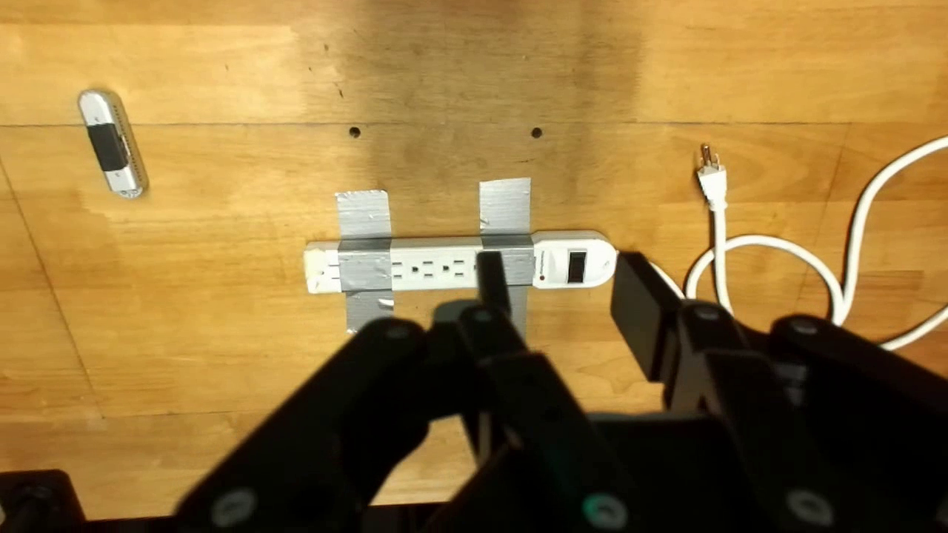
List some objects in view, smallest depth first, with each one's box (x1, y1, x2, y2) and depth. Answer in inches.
1. gray duct tape strip: [338, 238, 392, 292]; 19.8 in
2. gray duct tape strip: [481, 235, 535, 286]; 20.0 in
3. white power strip: [304, 231, 617, 294]; 20.0 in
4. gray duct tape strip: [336, 190, 391, 240]; 20.2 in
5. gray duct tape strip: [479, 178, 531, 235]; 20.3 in
6. gray duct tape strip: [346, 290, 394, 333]; 21.6 in

